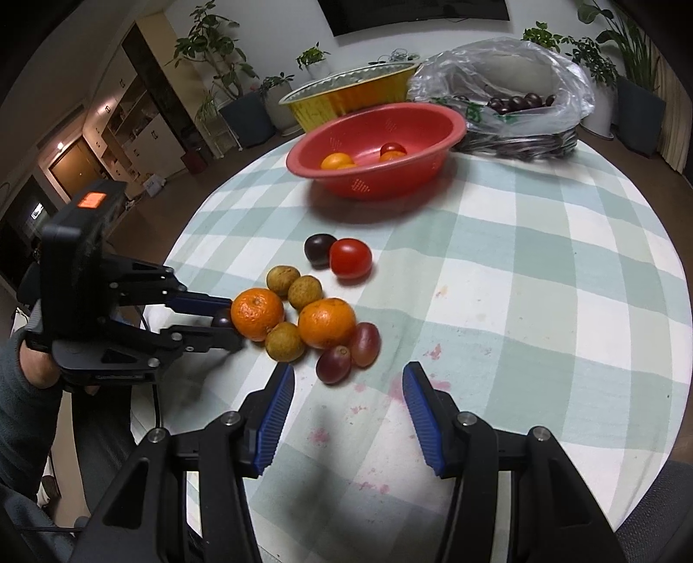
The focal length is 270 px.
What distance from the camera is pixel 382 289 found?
0.19 metres

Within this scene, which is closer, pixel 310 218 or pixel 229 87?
pixel 310 218

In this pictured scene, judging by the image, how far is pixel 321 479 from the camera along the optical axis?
12.9 cm

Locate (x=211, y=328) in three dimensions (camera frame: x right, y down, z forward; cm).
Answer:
(-10.0, 2.0, 17.7)

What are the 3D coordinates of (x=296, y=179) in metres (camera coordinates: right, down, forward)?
(-0.072, -0.170, 0.341)

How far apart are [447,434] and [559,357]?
4.37 inches

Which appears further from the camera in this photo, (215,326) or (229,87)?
(229,87)

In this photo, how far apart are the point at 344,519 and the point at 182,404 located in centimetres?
16.5

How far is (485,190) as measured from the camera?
21.8cm

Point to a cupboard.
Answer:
(143,125)

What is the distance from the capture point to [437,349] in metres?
0.15

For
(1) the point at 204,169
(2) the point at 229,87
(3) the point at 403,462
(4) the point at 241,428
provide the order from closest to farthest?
(4) the point at 241,428, (3) the point at 403,462, (2) the point at 229,87, (1) the point at 204,169

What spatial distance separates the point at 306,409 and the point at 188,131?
350.2 cm

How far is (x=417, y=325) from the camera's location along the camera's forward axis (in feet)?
0.55

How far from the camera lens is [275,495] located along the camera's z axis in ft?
0.42

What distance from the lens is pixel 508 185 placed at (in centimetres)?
21.4

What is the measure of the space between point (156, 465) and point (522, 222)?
268 mm

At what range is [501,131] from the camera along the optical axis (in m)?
0.20
